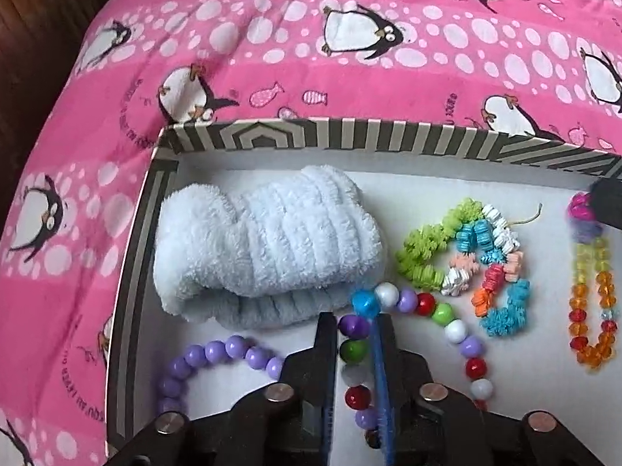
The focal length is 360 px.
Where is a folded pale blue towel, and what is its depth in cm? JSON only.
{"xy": [264, 245], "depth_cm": 11.0}
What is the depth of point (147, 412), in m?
0.11
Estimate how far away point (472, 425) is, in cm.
6.6
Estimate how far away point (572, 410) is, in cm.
12.9
